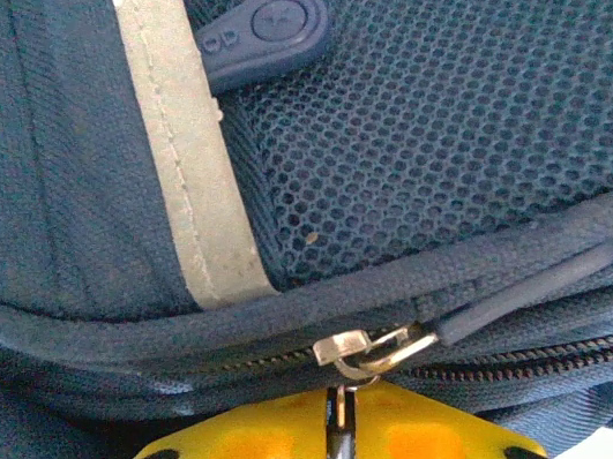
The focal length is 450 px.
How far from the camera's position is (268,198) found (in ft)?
0.244

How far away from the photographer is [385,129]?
0.077m

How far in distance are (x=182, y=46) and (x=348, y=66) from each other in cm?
2.9

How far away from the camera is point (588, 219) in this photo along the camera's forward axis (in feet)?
0.201

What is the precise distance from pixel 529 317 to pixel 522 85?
38 mm

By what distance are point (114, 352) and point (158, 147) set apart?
0.033m

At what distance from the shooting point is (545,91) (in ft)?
0.234

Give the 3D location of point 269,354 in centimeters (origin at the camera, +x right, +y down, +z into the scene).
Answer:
(-0.6, 1.9, 7.1)

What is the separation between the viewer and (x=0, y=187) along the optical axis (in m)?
0.081

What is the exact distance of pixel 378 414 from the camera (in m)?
0.072

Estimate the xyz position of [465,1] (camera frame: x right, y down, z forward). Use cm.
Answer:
(3.0, -4.2, 8.2)

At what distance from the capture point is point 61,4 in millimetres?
86

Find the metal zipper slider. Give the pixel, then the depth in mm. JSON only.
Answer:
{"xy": [367, 348], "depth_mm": 69}

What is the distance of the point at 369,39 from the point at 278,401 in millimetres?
68

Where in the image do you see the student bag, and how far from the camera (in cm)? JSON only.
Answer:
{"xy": [477, 129], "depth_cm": 7.1}

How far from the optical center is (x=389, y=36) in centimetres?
8.4
